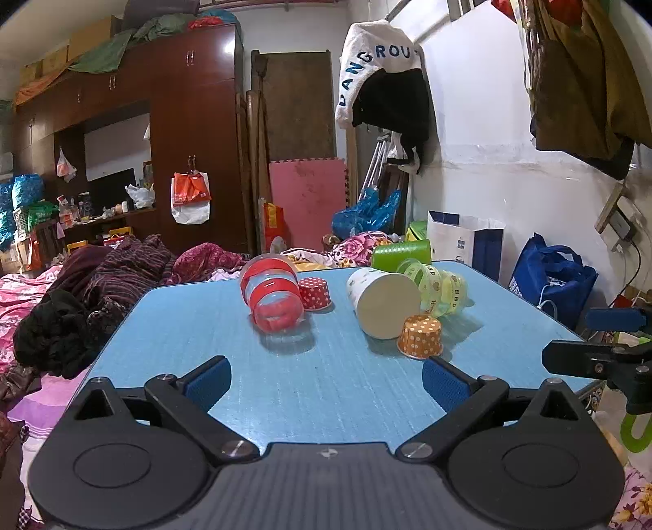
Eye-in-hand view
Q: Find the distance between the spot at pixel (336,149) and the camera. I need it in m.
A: ~2.72 metres.
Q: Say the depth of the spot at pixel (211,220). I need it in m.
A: ~2.32 metres.
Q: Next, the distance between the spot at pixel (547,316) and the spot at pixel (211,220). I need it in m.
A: ~2.42 metres.
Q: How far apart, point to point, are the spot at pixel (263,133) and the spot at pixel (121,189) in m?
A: ~1.45 metres.
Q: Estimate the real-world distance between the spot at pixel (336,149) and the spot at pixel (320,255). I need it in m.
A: ~1.86 metres.
